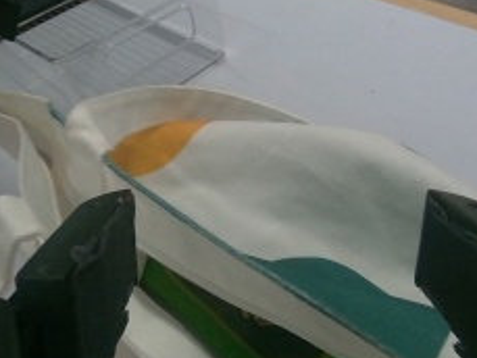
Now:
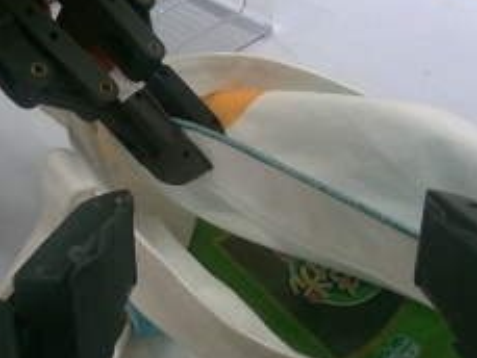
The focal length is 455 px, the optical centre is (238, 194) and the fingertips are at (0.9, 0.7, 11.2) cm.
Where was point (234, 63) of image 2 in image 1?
[185, 95]
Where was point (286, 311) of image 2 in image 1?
[236, 335]
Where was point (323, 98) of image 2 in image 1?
[264, 128]
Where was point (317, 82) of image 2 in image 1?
[263, 111]
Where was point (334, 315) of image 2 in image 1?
[283, 336]
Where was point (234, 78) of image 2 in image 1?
[185, 108]
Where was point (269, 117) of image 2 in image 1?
[212, 147]
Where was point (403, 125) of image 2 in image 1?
[337, 151]
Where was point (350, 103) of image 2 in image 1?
[288, 131]
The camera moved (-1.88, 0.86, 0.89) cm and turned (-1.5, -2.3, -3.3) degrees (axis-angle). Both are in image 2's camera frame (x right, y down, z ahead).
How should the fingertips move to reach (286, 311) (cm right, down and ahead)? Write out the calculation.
Match in image 1: (236, 335)
Lens distortion: small
With the camera's turn undone = (236, 335) rotated by (1.5, 2.3, 3.3) degrees = (246, 322)
Disparity in x = 246 - 286 = -40 px
Pixels from centre = 246 - 238 = 8 px
Depth = (focal length * move right - pixels from centre * move ahead) / disparity = (455 * (-1.88) - 8 * 0.89) / (-40) = (-855.4 - 7.12) / (-40) = -862.52 / (-40) = 21.6 cm
Right of the camera = (x - centre x) * depth / focal length = (286 - 238) * 21.6 / 455 = 2.3 cm
Down from the camera = (y - centre y) * depth / focal length = (311 - 194) * 21.6 / 455 = 5.6 cm
From the fingertips = (right, down, depth) - fingertips = (2.3, 5.6, 21.6) - (0.9, 0.7, 11.2) = (1.4, 4.9, 10.4) cm
Between the fingers? no
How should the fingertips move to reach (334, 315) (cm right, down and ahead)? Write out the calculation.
Match in image 1: (283, 336)
Lens distortion: small
With the camera's turn undone = (283, 336) rotated by (1.5, 2.3, 3.3) degrees = (293, 326)
Disparity in x = 293 - 334 = -41 px
Pixels from centre = 293 - 238 = 55 px
Depth = (focal length * move right - pixels from centre * move ahead) / disparity = (455 * (-1.88) - 55 * 0.89) / (-41) = (-855.4 - 48.95) / (-41) = -904.35 / (-41) = 22.1 cm
Right of the camera = (x - centre x) * depth / focal length = (334 - 238) * 22.1 / 455 = 4.7 cm
Down from the camera = (y - centre y) * depth / focal length = (315 - 194) * 22.1 / 455 = 5.9 cm
From the fingertips = (right, down, depth) - fingertips = (4.7, 5.9, 22.1) - (0.9, 0.7, 11.2) = (3.8, 5.2, 10.9) cm
Between the fingers? no
